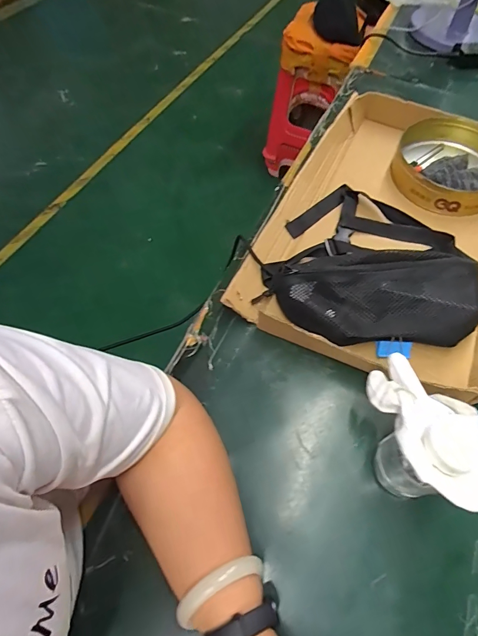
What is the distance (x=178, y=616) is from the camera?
301 millimetres

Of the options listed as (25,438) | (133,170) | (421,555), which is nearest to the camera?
(25,438)

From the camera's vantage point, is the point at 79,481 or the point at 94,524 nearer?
the point at 79,481

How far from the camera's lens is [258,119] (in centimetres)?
182.0

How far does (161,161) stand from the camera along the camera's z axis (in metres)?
1.632

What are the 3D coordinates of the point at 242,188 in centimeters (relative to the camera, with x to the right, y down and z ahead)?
(4.4, -62.6, 171.0)

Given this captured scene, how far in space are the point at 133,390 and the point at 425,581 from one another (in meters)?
0.331

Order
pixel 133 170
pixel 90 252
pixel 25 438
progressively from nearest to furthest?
pixel 25 438
pixel 90 252
pixel 133 170

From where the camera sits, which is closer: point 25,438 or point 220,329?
point 25,438

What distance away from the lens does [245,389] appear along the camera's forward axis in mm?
440

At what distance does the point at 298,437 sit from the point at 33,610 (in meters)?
0.262

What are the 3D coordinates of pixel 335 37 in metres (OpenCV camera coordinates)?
(0.325, -0.910, 1.101)

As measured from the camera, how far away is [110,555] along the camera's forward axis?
1.222ft

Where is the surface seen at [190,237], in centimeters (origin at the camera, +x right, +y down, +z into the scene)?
(-17.2, -33.1, 147.8)

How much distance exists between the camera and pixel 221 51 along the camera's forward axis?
199.4cm

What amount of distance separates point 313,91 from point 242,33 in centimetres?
118.3

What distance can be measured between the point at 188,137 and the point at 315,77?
0.758m

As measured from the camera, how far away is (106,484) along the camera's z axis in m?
0.403

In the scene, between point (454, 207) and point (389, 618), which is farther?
point (454, 207)

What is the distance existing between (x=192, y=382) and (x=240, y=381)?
58 mm

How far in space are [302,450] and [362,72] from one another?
0.793 meters

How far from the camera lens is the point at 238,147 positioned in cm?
176.5

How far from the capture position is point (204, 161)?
5.603ft
